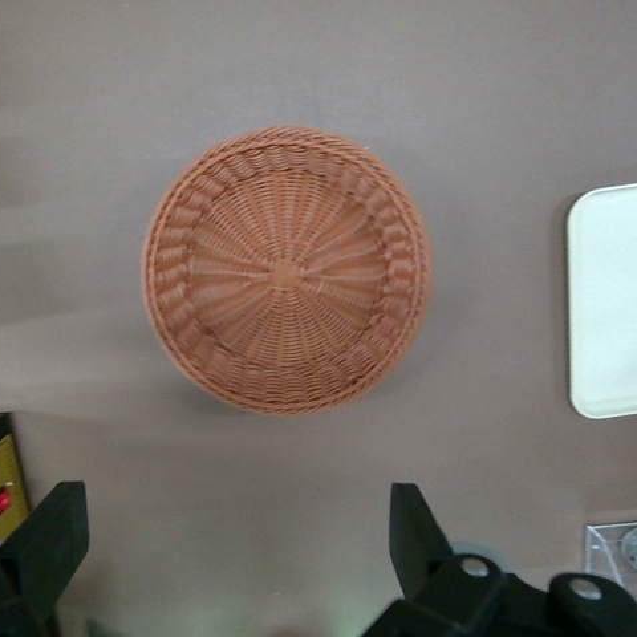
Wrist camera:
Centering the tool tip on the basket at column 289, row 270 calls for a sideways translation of 24 mm right.
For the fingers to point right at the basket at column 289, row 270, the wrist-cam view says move up.
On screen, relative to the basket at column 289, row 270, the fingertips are lower.
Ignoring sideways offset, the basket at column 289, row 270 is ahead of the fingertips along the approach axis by 413 mm.
